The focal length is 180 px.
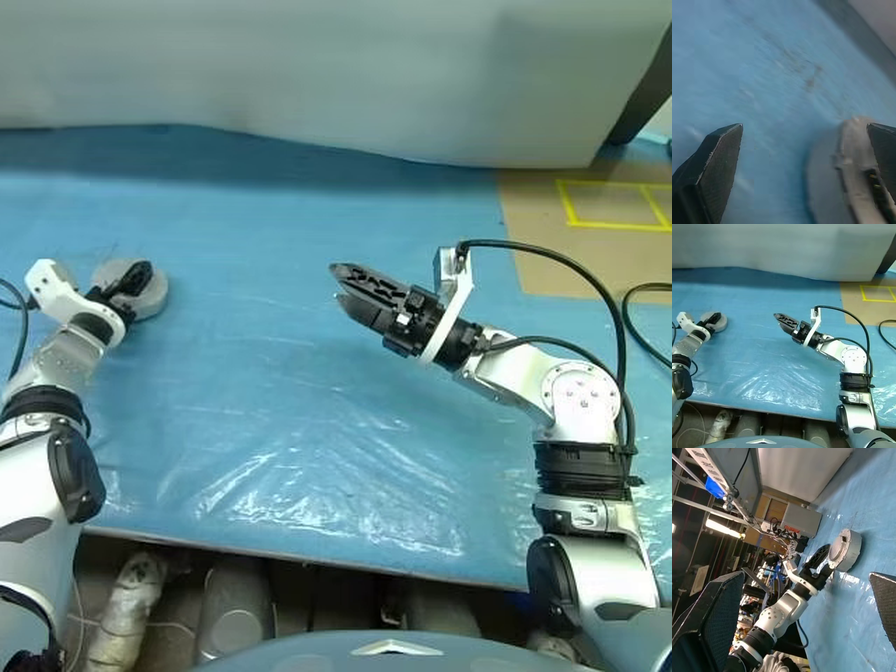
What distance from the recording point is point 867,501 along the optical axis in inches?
17.19

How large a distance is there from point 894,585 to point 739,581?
2.84 inches

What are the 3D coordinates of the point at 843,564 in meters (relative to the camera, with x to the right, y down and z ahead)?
(0.121, 0.010, 0.372)

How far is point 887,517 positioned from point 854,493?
257 millimetres

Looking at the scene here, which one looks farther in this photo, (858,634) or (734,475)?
(734,475)

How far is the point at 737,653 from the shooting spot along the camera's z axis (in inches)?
12.69

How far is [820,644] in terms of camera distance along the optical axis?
399 millimetres

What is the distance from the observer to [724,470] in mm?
587

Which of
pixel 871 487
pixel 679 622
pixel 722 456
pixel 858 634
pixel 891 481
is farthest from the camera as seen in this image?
pixel 722 456

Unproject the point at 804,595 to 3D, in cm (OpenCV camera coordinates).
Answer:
(4.6, 8.1, 41.6)

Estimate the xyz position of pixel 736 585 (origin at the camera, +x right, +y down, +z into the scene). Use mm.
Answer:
(-23, 12, 87)

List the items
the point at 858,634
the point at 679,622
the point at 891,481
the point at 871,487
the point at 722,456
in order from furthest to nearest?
the point at 722,456
the point at 871,487
the point at 891,481
the point at 858,634
the point at 679,622

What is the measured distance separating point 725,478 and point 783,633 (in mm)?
502

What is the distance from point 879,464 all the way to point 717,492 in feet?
2.007

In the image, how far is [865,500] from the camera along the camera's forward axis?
1.473 ft

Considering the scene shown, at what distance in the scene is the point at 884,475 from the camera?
39.7cm

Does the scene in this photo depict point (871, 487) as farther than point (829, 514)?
No

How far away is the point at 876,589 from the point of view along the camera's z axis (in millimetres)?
96

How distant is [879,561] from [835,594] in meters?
0.154

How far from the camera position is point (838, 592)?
0.411 meters

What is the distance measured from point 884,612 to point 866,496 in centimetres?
43.7

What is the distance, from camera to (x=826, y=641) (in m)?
0.380

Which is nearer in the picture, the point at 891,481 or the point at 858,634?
the point at 858,634
